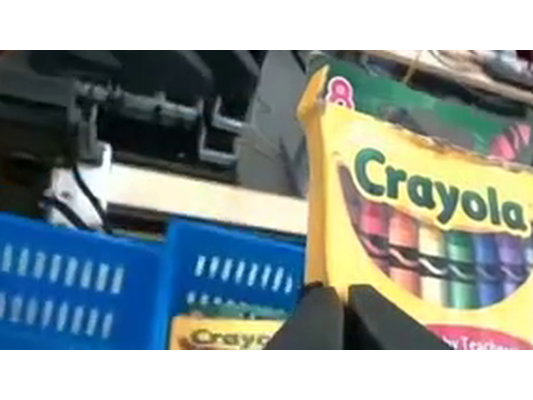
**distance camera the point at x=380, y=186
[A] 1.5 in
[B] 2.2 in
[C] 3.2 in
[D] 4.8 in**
[D]

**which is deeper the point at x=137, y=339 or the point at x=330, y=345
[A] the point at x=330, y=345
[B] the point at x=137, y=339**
[B]

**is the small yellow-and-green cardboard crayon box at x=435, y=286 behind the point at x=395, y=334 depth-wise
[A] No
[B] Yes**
[B]

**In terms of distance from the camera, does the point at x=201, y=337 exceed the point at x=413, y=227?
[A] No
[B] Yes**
[B]

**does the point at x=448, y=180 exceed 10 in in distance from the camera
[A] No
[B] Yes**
[A]

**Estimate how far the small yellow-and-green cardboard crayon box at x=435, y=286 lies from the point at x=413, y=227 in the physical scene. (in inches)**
0.5 in.

